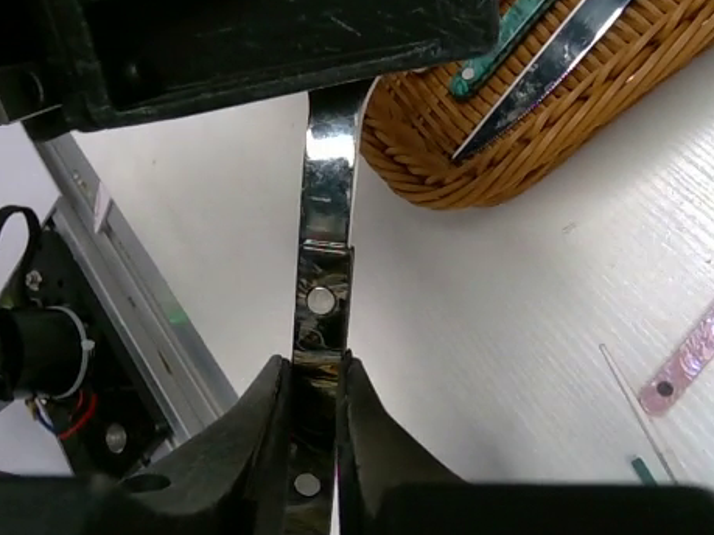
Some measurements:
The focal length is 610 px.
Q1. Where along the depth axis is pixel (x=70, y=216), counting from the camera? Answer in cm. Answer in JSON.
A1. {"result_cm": 48}

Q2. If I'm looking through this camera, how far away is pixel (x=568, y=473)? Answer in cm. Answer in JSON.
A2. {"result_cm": 27}

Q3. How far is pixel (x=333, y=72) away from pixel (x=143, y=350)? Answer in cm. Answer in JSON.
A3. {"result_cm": 34}

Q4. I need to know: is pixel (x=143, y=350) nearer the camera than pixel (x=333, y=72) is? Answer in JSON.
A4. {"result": false}

